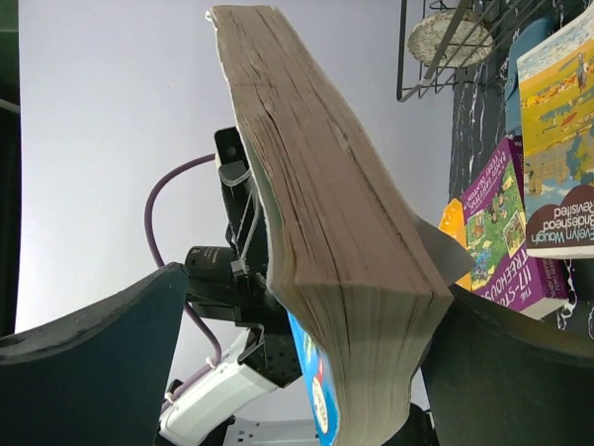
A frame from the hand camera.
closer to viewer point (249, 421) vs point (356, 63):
point (249, 421)
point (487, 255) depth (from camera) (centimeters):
46.5
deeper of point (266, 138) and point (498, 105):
point (498, 105)
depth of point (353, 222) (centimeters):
10.0
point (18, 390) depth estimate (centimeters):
6.2
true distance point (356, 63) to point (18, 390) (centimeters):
80.8
